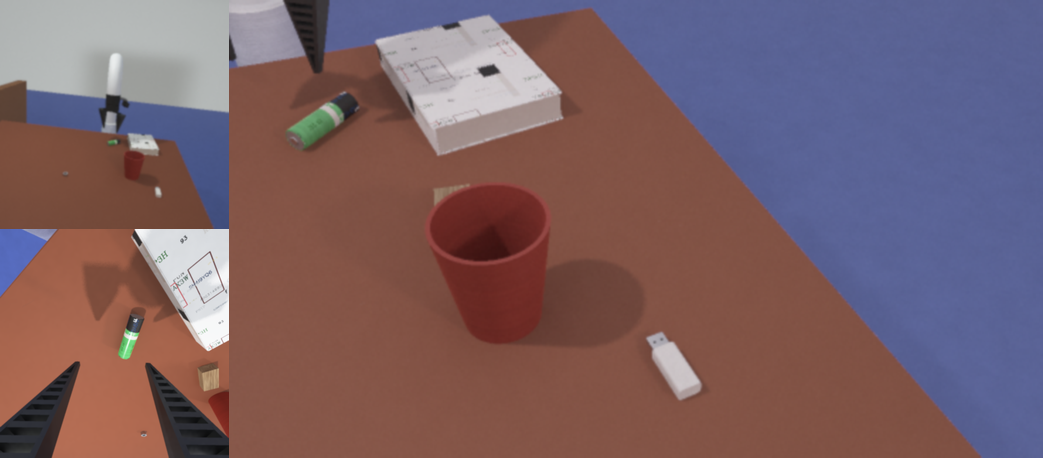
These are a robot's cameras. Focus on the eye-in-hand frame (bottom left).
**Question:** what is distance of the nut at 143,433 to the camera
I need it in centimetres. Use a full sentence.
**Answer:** In camera coordinates, the nut at 143,433 has a depth of 36.4 centimeters.

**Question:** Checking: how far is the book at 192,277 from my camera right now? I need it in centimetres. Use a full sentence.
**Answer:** Along the camera's viewing axis, the book at 192,277 is 12.2 centimeters out.

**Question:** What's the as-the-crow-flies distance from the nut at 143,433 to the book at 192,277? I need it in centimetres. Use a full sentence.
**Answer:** The distance separating the nut at 143,433 and the book at 192,277 is roughly 42.7 centimeters.

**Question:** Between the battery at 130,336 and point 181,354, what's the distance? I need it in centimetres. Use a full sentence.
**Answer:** In the real scene, the battery at 130,336 and point 181,354 are separated by 11.3 centimeters, point to point.

